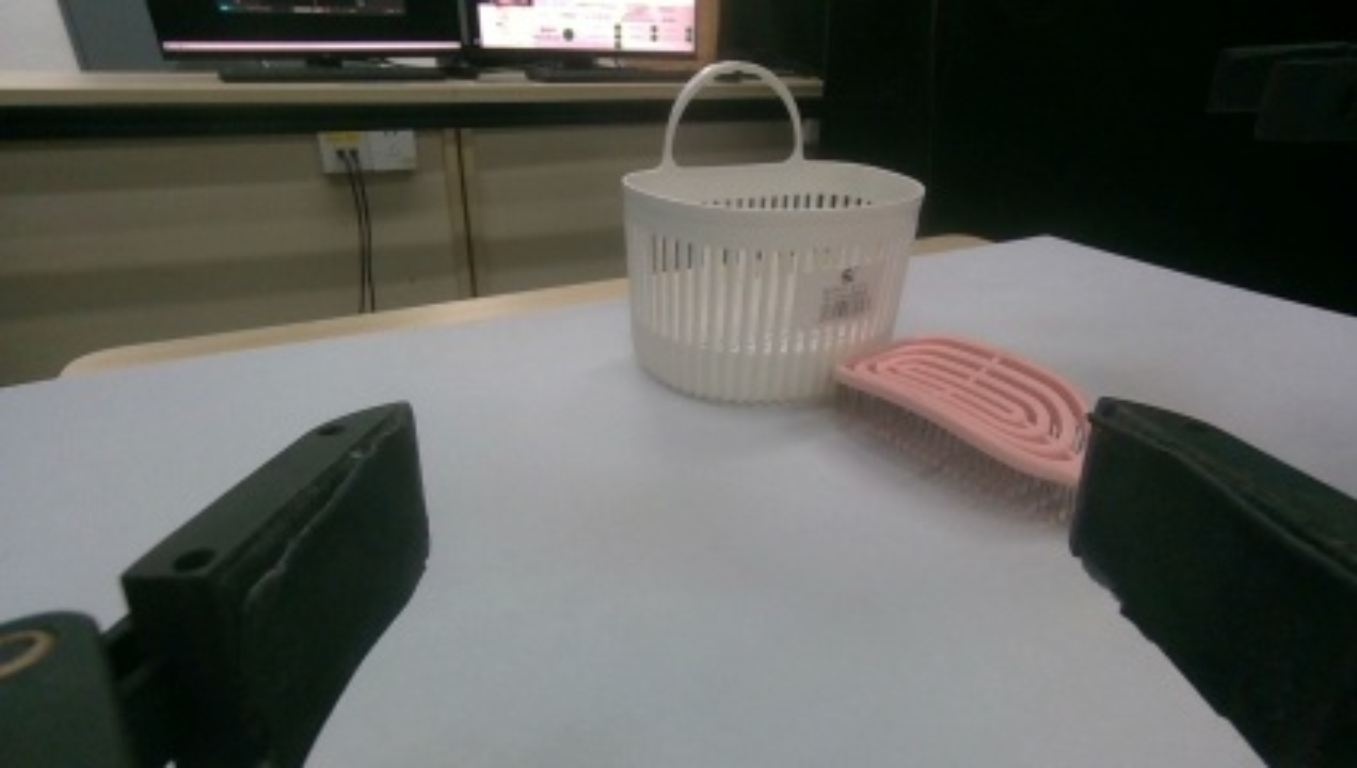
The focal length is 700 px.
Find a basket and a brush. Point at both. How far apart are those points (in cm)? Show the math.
Basket: at (769, 244), depth ~ 31.2 cm
Brush: at (974, 408), depth ~ 29.2 cm
Offset in the image plane ~ 11.1 cm
Depth offset = 31.2 - 29.2 = 2.0 cm
Distance = sqrt(offset in the image plane**2 + depth offset**2) = sqrt(11.1**2 + 2.0**2) = 11.3 cm
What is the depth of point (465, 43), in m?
1.645
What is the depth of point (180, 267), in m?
1.279
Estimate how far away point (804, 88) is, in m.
1.480
